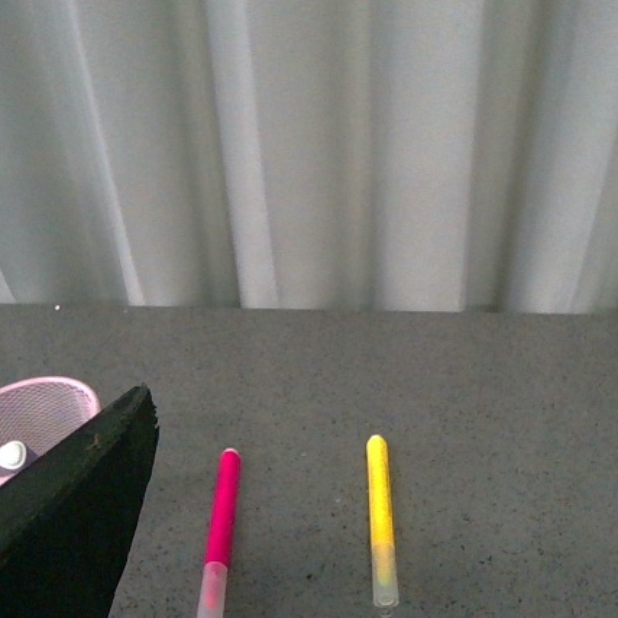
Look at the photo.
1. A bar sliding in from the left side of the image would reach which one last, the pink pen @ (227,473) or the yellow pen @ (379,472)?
The yellow pen.
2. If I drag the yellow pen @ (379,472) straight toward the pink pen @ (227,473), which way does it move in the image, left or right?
Left.
